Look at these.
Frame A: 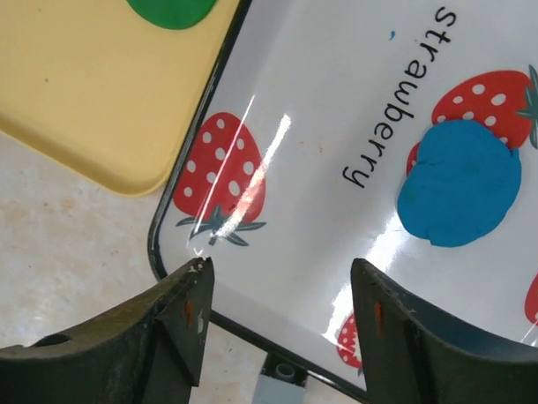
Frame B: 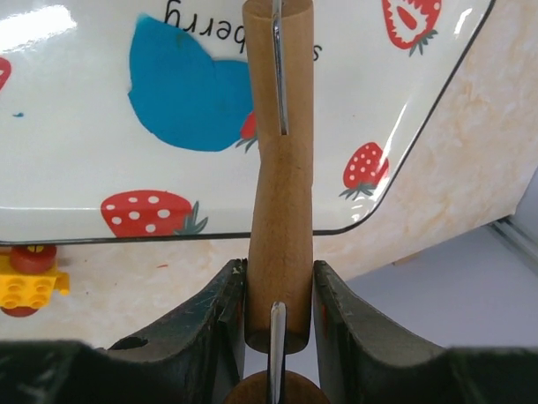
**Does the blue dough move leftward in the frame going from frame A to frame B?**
yes

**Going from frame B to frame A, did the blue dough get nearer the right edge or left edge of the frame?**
right edge

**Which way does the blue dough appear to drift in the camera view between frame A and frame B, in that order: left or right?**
left

